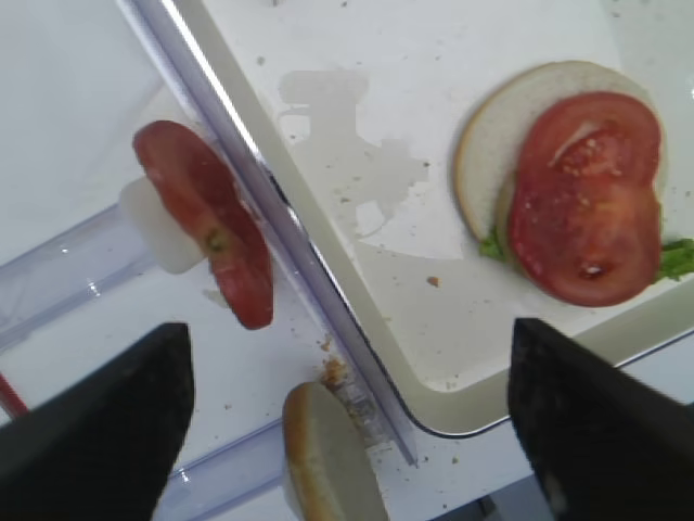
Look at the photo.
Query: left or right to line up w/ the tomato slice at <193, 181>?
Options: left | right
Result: left
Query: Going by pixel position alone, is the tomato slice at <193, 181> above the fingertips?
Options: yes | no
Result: yes
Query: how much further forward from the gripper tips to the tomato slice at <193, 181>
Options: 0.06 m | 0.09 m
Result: 0.09 m
